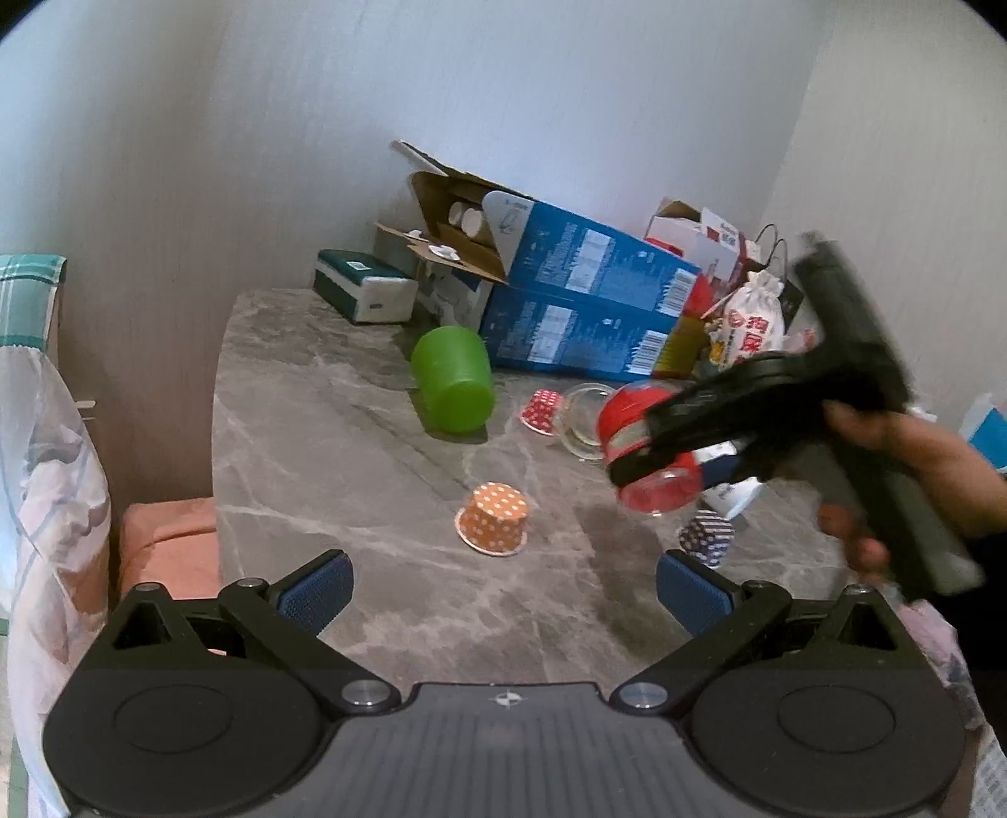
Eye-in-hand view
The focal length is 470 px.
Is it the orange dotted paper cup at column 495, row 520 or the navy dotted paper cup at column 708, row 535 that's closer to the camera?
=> the orange dotted paper cup
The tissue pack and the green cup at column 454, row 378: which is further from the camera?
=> the tissue pack
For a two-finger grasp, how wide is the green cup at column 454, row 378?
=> about 6.4 centimeters
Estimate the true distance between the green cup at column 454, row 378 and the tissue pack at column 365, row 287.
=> about 23.5 centimeters
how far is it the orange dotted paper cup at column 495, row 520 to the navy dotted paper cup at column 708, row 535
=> about 17.9 centimeters
